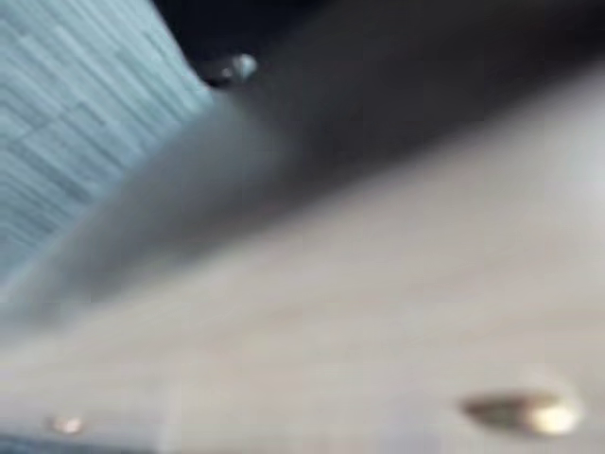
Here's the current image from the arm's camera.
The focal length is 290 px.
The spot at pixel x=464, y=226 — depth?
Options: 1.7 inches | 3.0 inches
3.0 inches
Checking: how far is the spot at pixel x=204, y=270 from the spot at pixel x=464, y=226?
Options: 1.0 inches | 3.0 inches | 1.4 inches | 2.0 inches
3.0 inches
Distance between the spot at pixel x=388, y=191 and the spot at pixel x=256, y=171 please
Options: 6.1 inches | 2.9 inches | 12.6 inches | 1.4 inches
1.4 inches
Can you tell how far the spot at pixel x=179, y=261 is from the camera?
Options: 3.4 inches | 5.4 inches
3.4 inches
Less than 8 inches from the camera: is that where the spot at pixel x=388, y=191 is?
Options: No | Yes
Yes
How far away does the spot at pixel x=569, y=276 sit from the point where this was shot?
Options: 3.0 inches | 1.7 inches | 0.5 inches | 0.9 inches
3.0 inches
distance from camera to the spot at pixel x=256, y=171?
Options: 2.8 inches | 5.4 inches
2.8 inches
